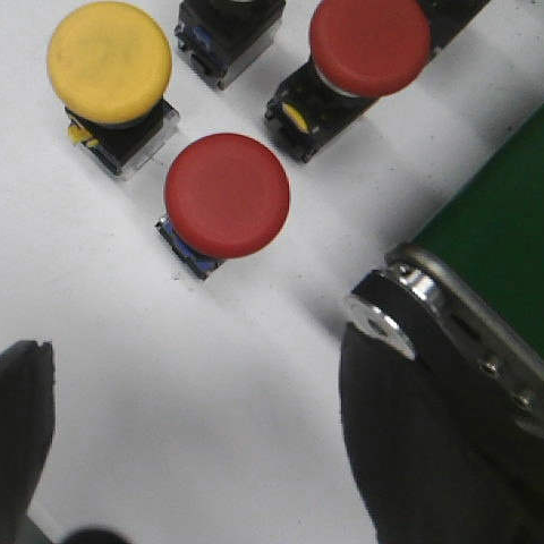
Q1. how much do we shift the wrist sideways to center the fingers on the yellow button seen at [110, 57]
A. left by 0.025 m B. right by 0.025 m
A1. A

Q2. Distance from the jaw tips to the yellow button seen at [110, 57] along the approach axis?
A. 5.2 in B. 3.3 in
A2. B

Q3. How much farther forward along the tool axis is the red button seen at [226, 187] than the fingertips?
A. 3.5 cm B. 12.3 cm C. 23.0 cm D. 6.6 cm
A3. D

